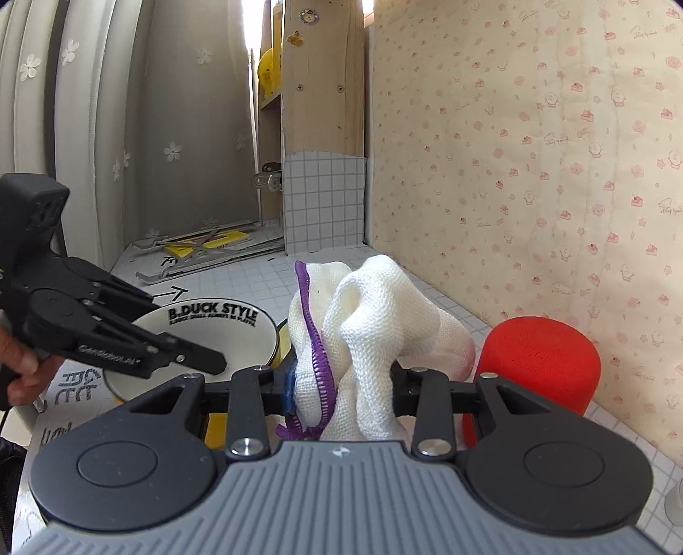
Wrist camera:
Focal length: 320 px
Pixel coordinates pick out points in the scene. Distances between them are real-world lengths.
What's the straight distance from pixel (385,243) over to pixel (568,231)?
12.3 inches
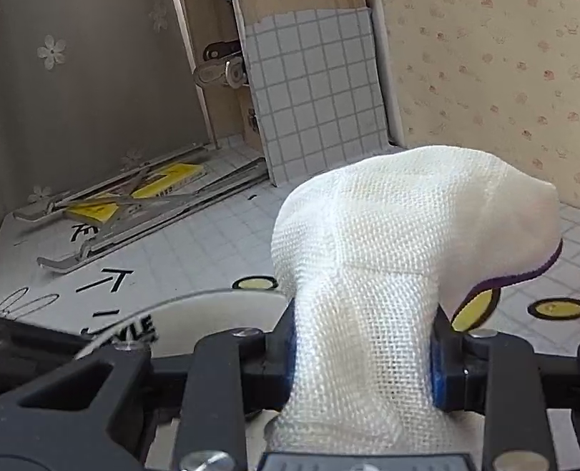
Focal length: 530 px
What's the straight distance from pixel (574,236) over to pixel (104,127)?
21.6 inches
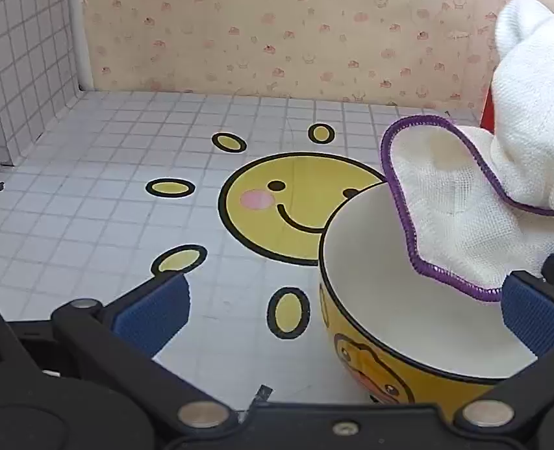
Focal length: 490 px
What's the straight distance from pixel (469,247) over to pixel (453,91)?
11.0 inches
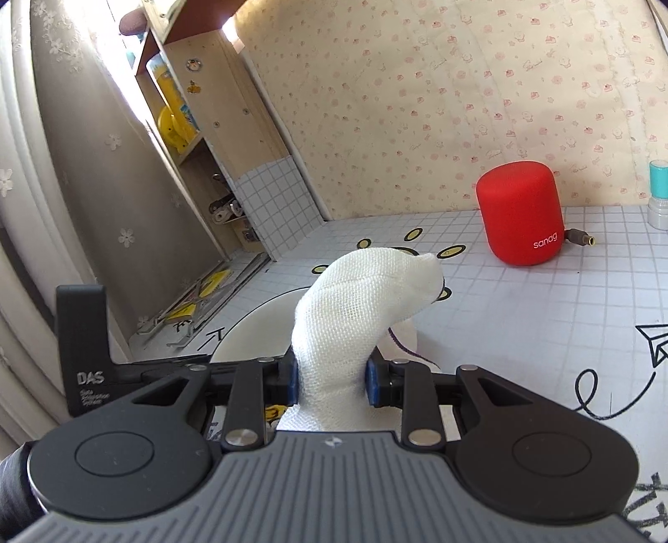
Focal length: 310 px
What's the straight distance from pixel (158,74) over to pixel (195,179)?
10.3 inches
